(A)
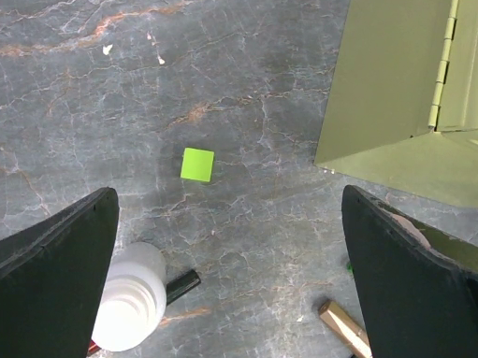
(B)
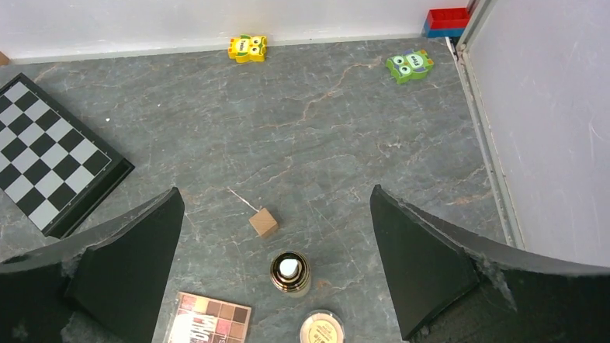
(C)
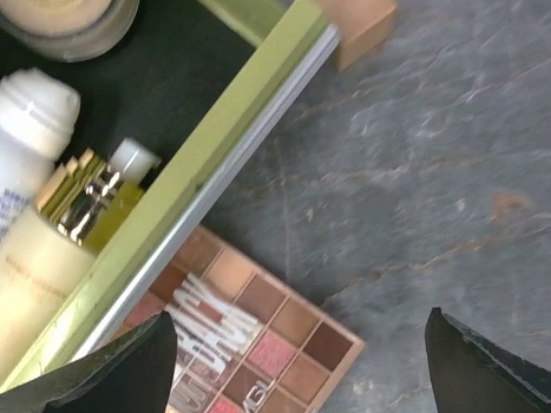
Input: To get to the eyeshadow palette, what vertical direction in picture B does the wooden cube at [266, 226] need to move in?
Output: Down
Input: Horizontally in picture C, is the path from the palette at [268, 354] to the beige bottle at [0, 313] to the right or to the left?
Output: Left
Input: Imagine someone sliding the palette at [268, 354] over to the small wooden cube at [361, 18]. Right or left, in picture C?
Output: Right
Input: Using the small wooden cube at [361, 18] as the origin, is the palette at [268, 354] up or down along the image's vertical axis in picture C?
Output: Down
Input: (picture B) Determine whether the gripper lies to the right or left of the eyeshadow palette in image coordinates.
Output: Right
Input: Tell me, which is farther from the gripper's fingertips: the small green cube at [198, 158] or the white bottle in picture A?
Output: The small green cube
